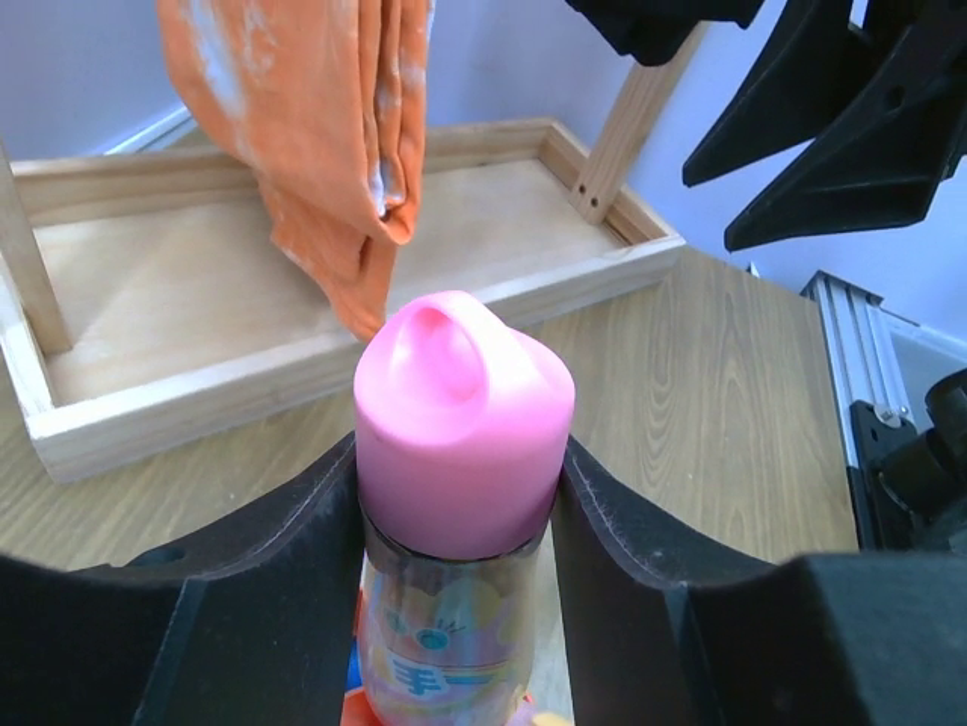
* **width across the smooth pink-capped marker:** 4.0 centimeters
* **the smooth pink-capped marker camera range:** 10.8 centimeters
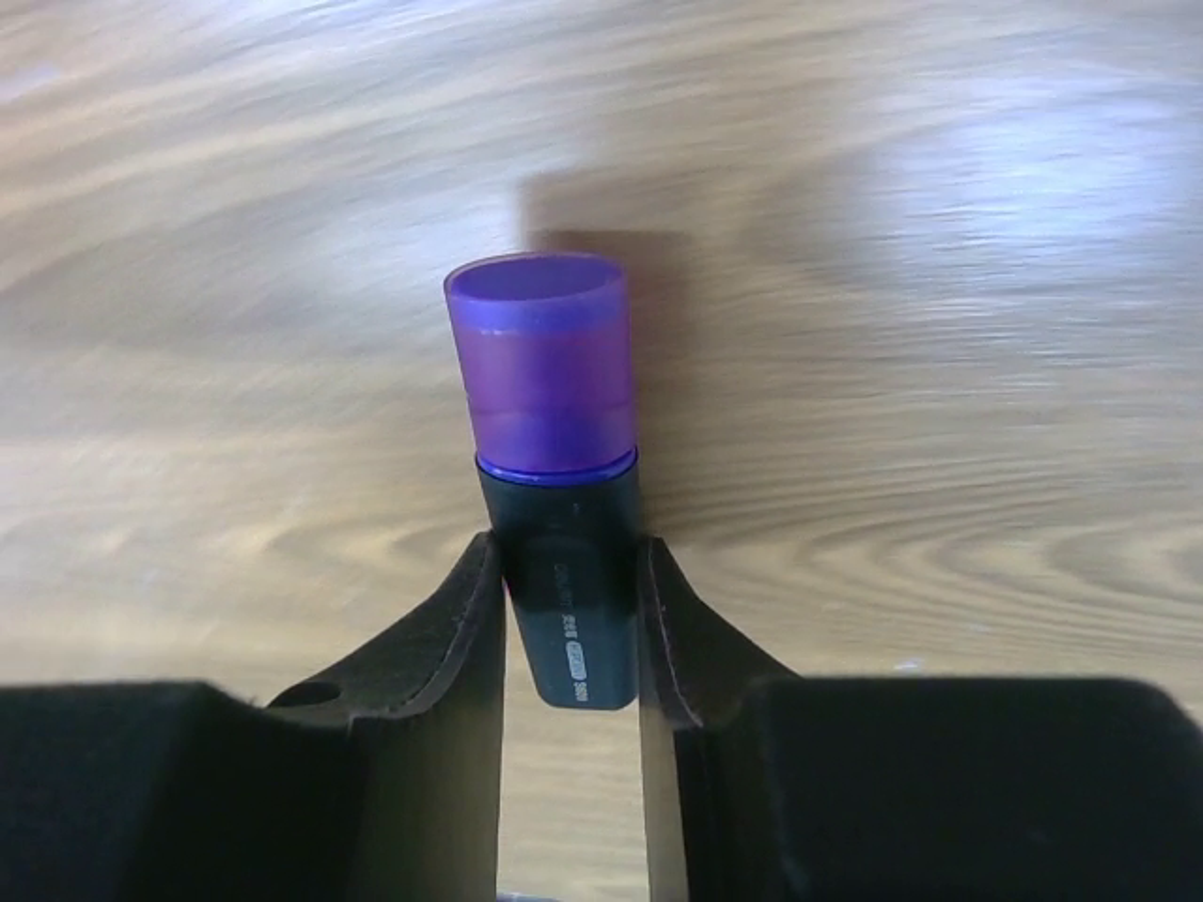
* **width across the purple marker:** 2.6 centimeters
* **the purple marker camera range:** 10.1 centimeters
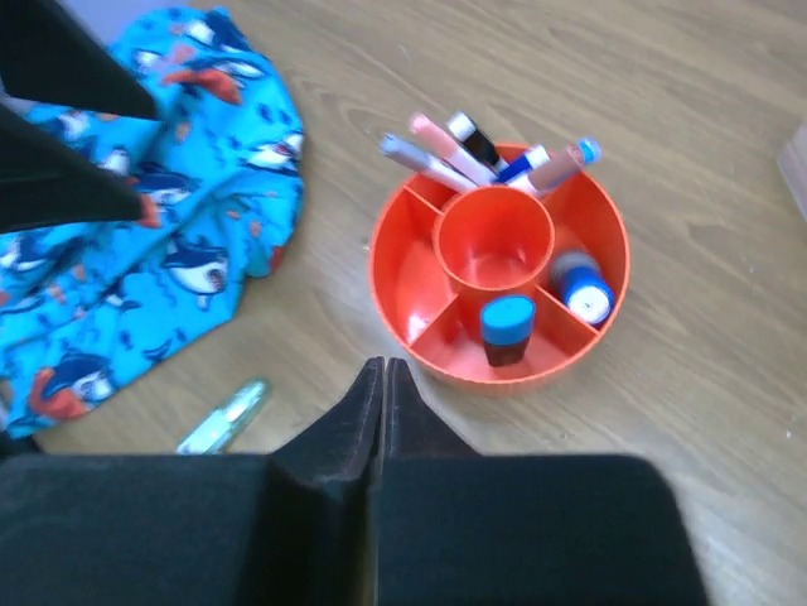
* **width across the blue cap seen at (x=508, y=316):** 2.4 centimeters
* **the blue cap seen at (x=508, y=316) camera range:** 23.4 centimeters
